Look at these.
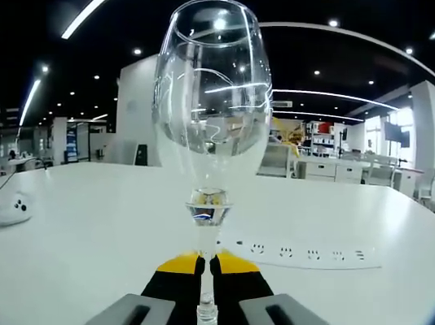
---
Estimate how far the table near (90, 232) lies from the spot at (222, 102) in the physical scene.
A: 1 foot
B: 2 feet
A
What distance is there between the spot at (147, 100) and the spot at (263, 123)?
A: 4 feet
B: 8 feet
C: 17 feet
B
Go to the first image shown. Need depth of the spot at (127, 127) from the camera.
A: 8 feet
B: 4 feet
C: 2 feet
A
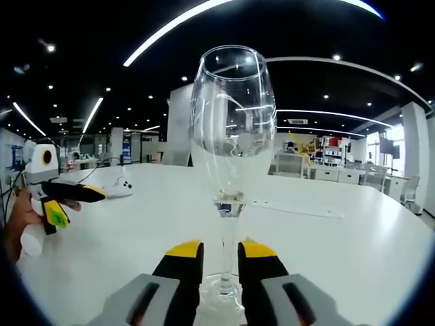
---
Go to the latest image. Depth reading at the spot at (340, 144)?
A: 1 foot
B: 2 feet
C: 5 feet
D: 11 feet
D
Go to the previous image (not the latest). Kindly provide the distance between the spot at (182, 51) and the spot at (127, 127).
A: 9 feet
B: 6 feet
A
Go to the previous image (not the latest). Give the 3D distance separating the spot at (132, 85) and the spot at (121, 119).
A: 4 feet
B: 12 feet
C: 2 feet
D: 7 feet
C
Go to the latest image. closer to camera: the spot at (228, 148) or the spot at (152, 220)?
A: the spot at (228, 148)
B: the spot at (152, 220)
A
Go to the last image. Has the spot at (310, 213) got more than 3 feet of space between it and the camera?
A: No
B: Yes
A
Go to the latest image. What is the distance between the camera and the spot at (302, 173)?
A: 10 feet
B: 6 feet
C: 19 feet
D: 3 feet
B
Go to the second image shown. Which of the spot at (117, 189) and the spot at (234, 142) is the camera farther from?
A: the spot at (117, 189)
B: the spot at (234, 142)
A
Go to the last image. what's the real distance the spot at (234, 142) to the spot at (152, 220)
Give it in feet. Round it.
1 foot
